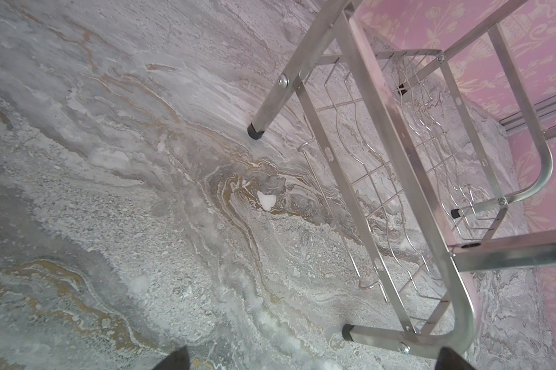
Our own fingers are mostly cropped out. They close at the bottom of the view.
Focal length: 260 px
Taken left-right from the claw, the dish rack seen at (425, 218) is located 6.7 centimetres to the right.
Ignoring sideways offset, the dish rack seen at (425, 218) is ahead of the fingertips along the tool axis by 7.3 centimetres.
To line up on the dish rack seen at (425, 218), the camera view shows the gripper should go up.
